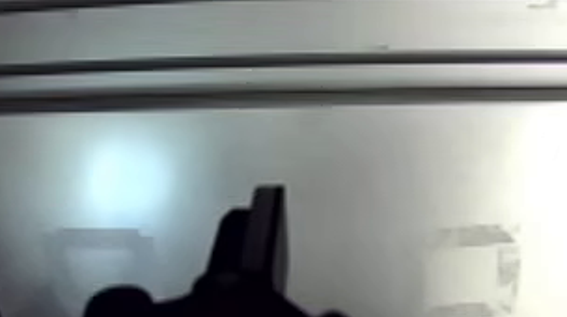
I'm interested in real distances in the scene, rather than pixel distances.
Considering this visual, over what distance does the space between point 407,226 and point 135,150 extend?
21.8cm

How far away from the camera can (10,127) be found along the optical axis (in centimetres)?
52.4

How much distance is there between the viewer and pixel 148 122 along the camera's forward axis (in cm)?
51.6

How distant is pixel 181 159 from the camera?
1.742ft

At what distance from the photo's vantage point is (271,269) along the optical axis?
0.135 meters

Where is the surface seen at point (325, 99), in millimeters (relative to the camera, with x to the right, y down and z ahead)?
(30, -42, 508)

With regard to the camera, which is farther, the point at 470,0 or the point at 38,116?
the point at 38,116

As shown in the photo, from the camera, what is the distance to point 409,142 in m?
0.520

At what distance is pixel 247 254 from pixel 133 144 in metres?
0.404

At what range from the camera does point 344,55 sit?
0.502m

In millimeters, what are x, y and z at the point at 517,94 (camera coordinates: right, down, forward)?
(171, -46, 503)

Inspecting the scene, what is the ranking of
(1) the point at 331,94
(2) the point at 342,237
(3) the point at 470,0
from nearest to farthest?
(3) the point at 470,0
(1) the point at 331,94
(2) the point at 342,237

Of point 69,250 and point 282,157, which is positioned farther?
point 69,250

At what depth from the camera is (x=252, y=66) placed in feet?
1.668

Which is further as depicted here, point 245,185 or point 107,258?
point 107,258

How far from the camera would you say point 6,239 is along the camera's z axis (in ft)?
1.884

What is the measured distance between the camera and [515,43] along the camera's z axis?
48.8cm

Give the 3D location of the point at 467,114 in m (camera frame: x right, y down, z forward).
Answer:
(0.133, -0.031, 0.507)

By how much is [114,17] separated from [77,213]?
0.164 meters

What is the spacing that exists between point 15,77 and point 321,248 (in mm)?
274

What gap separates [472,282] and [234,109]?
24.9cm

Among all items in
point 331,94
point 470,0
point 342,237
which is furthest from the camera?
point 342,237

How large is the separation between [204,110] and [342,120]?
9.9 cm
